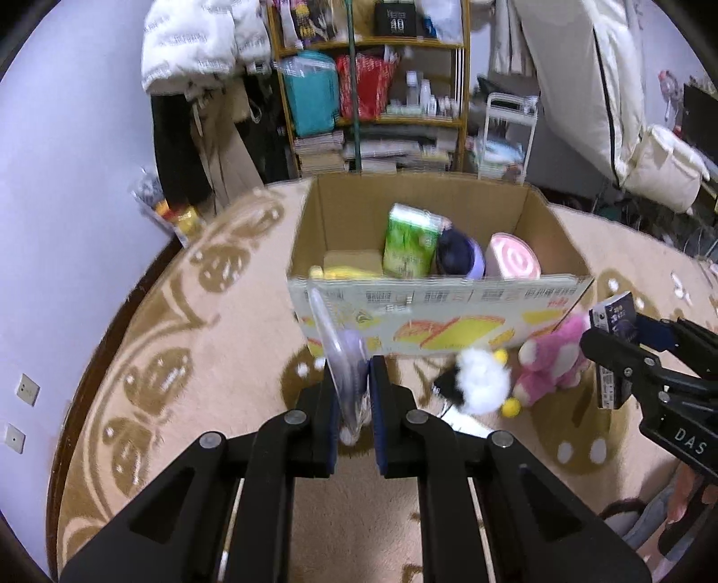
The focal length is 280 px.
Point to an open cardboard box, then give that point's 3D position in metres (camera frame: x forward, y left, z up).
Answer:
[430, 314], at (0.209, -0.059, -0.017)

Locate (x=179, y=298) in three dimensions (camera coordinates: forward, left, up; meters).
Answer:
(0.348, 0.257, -0.008)

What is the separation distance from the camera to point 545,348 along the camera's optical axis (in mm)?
202

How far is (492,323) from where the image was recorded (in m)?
0.222

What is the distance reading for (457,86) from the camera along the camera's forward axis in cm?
88.5

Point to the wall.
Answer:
(67, 179)

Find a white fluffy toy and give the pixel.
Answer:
(483, 381)

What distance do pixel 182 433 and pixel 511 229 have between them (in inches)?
17.42

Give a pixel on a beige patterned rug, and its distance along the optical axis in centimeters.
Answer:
(202, 358), 27.6 centimeters

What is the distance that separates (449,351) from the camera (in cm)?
26.4

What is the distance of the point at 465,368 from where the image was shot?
0.705 ft

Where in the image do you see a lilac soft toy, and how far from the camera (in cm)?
[345, 354], 10.4 cm

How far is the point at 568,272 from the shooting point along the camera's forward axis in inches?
7.78

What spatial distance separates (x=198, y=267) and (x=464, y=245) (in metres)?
0.374

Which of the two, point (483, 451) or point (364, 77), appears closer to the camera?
point (483, 451)

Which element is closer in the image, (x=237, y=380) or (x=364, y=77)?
(x=237, y=380)

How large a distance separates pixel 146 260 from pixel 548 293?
4.383ft

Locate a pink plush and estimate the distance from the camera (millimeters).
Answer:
(554,358), 198 millimeters

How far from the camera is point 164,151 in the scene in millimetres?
722

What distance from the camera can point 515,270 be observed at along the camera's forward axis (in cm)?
25.3

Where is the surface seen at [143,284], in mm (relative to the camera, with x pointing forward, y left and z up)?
(948, 921, 33)

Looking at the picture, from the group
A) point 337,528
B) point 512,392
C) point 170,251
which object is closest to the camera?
point 337,528

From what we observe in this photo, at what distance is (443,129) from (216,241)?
0.980 meters
